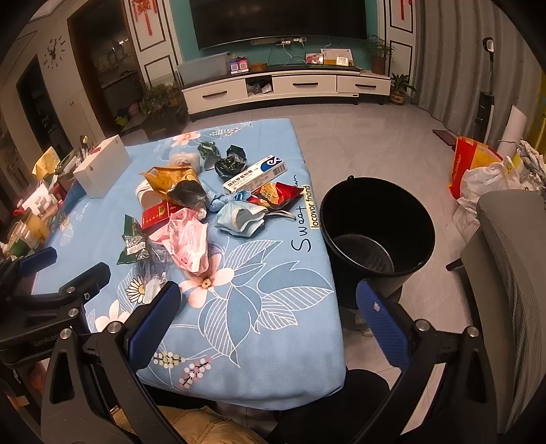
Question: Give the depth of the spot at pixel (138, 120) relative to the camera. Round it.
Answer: ~245 cm

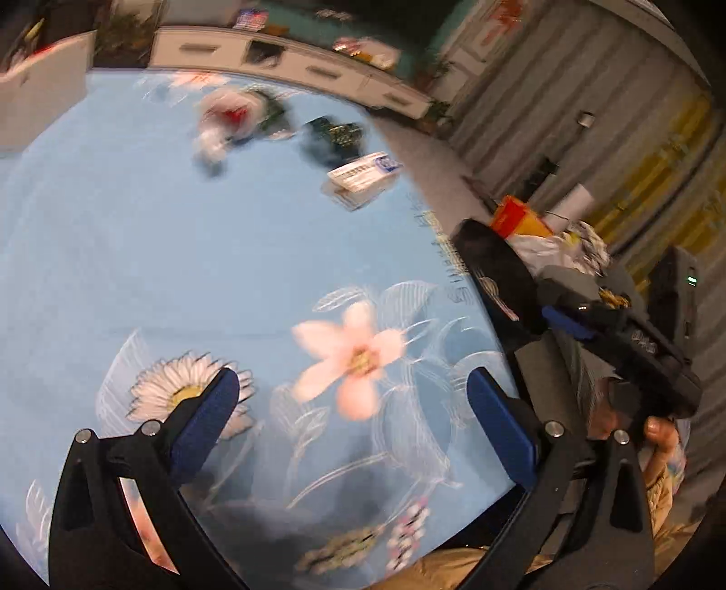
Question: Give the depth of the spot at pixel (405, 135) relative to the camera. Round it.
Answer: ~193 cm

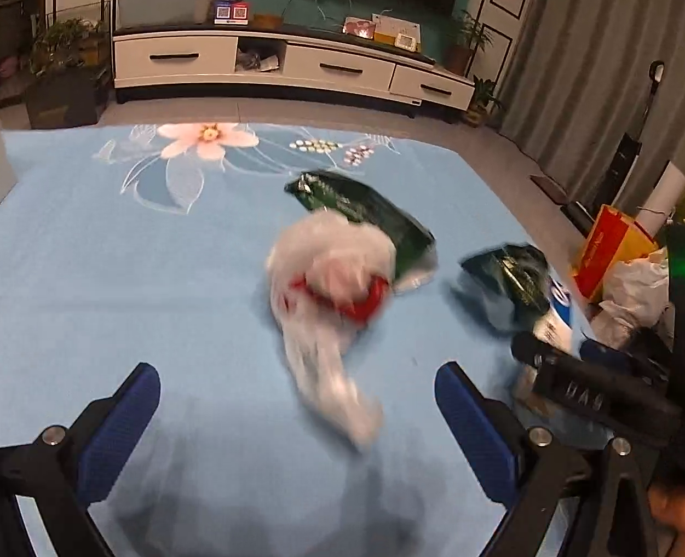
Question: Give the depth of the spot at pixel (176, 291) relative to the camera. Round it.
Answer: ~19 cm

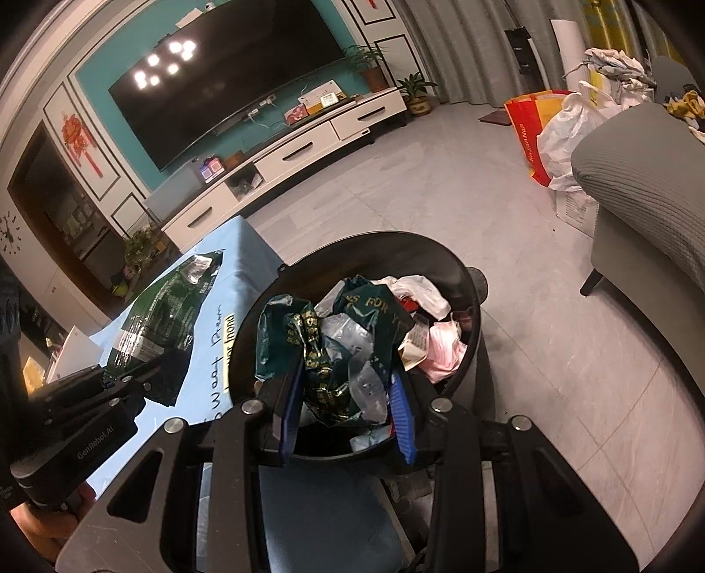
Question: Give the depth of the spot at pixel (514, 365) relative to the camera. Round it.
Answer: ~50 cm

